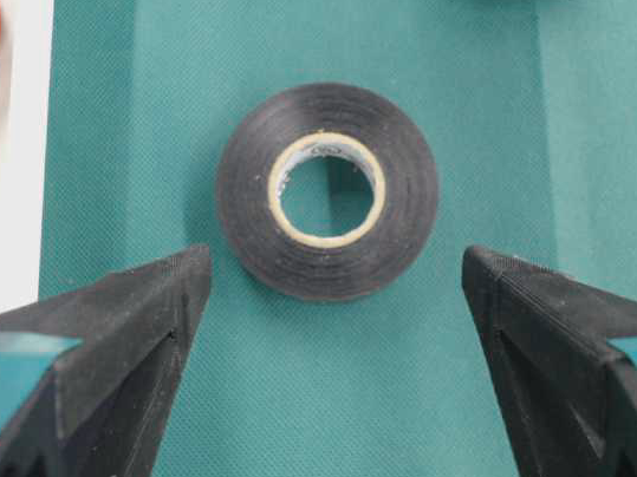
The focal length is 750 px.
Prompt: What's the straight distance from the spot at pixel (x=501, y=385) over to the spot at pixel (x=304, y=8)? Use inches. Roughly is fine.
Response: About 7 inches.

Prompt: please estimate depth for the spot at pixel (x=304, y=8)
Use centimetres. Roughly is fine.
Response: Roughly 26 centimetres from the viewpoint.

